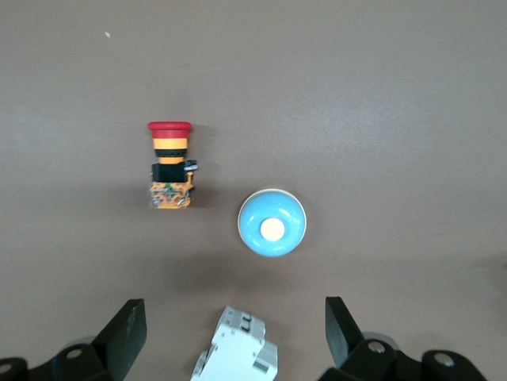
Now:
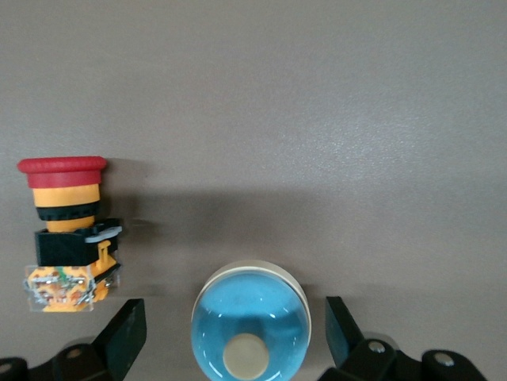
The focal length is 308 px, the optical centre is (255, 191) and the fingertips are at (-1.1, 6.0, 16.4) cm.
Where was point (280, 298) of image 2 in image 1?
[291, 205]
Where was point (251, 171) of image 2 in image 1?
[275, 135]
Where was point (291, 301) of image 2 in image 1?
[296, 207]
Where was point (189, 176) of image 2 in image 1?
[238, 137]
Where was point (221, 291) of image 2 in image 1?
[259, 199]
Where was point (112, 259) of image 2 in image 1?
[192, 184]
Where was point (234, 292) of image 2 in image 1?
[266, 199]
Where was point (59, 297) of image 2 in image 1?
[167, 200]
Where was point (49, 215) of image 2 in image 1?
[163, 153]
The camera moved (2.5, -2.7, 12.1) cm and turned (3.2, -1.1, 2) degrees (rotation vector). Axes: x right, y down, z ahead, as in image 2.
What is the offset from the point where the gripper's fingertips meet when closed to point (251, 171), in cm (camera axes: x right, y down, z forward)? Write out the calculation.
Match in image 1: (275, 135)
Lens distortion: small
Without the rotation = (275, 135) rotated by (-3.2, 1.1, -2) degrees = (279, 152)
Disparity in x = 279 - 251 = 28 px
Pixels from centre = 279 - 255 = 24 px
Depth = (focal length × move right - pixels from centre × move ahead) / disparity = (308 × 2.5 - 24 × 12.1) / 28 = (770 - 290.4) / 28 = 479.6 / 28 = 17.1 cm
Right of the camera = (x - centre x) × depth / focal length = (251 - 255) × 17.1 / 308 = -0.2 cm
Down from the camera = (y - centre y) × depth / focal length = (171 - 191) × 17.1 / 308 = -1.1 cm
From the fingertips = (right, down, depth) - fingertips = (-0.2, -1.1, 17.1) - (-1.1, 6.0, 16.4) = (0.9, -7.1, 0.7) cm
Would the fingertips close on that exact spot? no
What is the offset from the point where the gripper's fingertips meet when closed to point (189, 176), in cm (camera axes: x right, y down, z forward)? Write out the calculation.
Match in image 1: (238, 137)
Lens distortion: small
Without the rotation = (238, 137) rotated by (-3.2, 1.1, -2) degrees = (242, 155)
Disparity in x = 242 - 189 = 53 px
Pixels from centre = 242 - 255 = -13 px
Depth = (focal length × move right - pixels from centre × move ahead) / disparity = (308 × 2.5 - (-13) × 12.1) / 53 = (770 - (-157.3)) / 53 = 927.3 / 53 = 17.5 cm
Right of the camera = (x - centre x) × depth / focal length = (189 - 255) × 17.5 / 308 = -3.8 cm
Down from the camera = (y - centre y) × depth / focal length = (176 - 191) × 17.5 / 308 = -0.9 cm
From the fingertips = (right, down, depth) - fingertips = (-3.8, -0.9, 17.5) - (-1.1, 6.0, 16.4) = (-2.7, -6.9, 1.1) cm
Would the fingertips close on that exact spot? no
